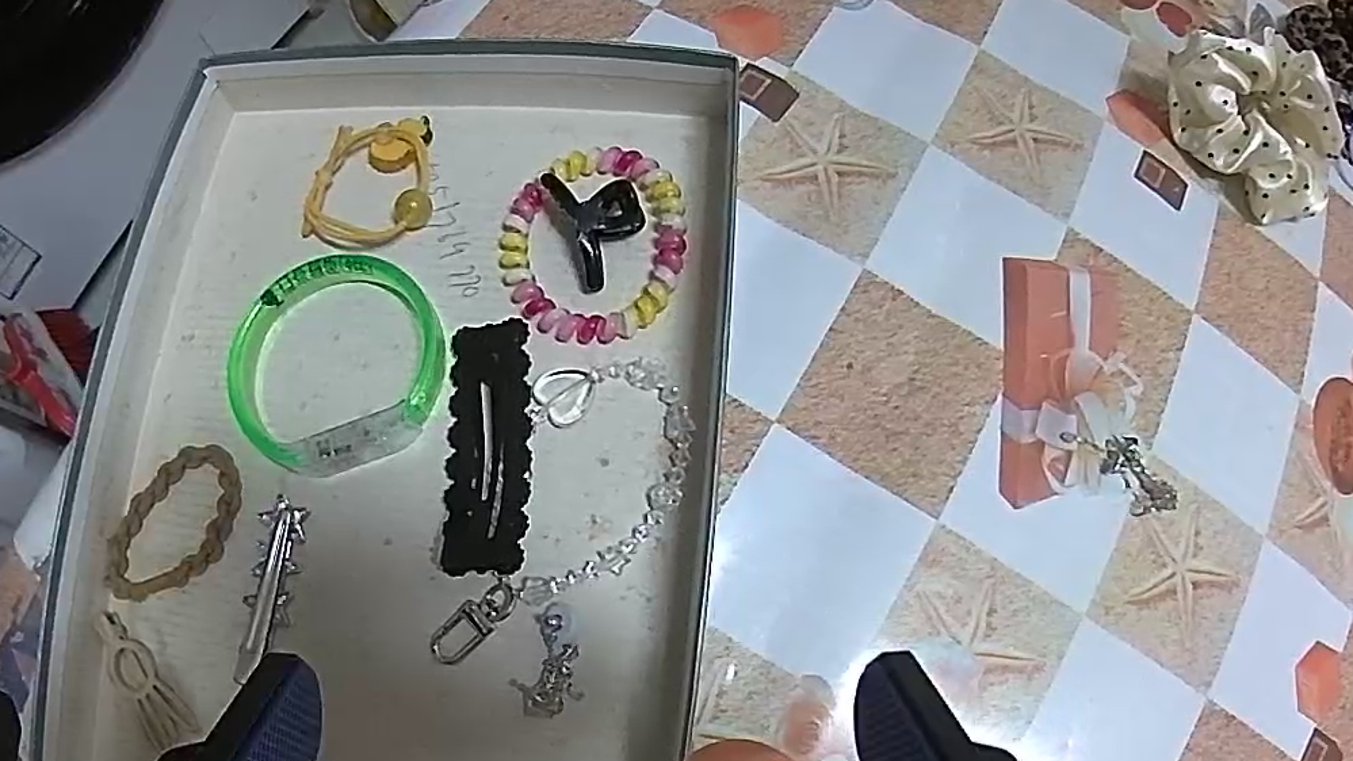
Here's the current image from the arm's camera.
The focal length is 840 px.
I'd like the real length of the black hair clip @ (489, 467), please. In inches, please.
3.2 inches

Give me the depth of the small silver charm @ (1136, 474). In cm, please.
25.3 centimeters

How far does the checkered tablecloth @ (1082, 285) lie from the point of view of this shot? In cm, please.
27.2 centimeters

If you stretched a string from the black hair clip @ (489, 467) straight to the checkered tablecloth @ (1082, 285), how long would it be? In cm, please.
22.9 centimeters

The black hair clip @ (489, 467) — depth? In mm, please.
259 millimeters

